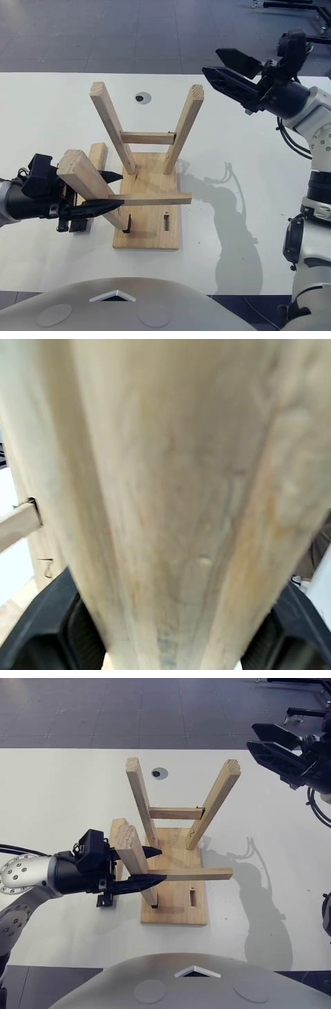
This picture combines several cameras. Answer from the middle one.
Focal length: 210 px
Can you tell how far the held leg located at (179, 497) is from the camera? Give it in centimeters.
Roughly 7.2 cm.
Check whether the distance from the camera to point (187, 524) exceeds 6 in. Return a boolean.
false
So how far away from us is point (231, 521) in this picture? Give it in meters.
0.065 m from the camera.
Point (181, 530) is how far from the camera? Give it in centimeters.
Its depth is about 6.6 cm.
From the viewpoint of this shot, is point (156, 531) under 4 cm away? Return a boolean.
false
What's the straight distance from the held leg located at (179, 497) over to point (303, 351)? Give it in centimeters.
Looks like 7.8 cm.
